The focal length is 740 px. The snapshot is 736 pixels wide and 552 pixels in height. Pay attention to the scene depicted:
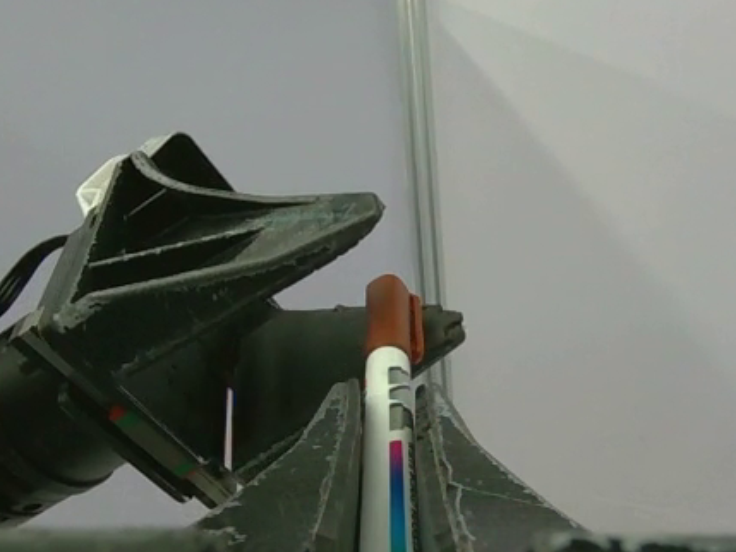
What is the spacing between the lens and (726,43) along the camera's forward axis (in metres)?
0.718

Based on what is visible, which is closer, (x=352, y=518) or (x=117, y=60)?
(x=352, y=518)

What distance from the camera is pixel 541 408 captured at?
0.908 metres

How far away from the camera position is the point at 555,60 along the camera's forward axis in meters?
0.870

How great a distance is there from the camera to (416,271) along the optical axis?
101.6 cm

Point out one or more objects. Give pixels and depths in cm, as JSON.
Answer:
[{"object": "marker", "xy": [390, 396], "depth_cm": 14.1}]

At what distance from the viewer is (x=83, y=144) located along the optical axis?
749mm

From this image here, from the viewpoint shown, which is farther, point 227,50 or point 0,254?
point 227,50

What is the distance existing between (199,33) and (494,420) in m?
0.593

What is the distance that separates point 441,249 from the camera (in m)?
1.029

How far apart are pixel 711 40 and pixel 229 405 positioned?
68.3 centimetres

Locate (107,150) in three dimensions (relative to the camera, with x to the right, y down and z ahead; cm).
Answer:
(-26.2, -12.6, 76.3)

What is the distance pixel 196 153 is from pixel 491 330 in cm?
70.3

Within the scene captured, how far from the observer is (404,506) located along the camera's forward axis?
109mm

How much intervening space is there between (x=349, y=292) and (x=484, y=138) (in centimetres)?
26.4

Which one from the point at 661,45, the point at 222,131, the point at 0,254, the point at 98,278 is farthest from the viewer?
the point at 222,131

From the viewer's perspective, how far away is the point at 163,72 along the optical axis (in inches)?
31.80

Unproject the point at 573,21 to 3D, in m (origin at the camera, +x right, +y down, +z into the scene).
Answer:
(0.236, -0.290, 0.849)
